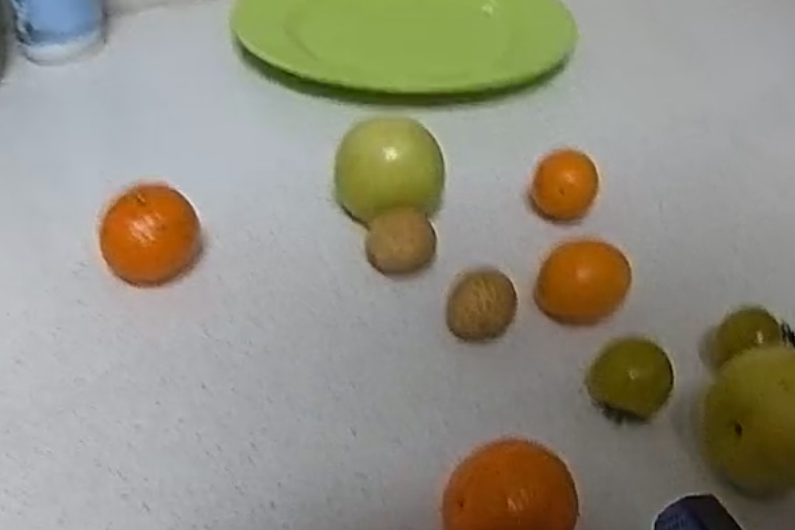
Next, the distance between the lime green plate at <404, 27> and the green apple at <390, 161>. It comes to 0.221 metres.
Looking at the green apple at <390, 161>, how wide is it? My estimate is 0.047 metres.
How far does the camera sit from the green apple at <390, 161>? I'd say 0.344 metres.
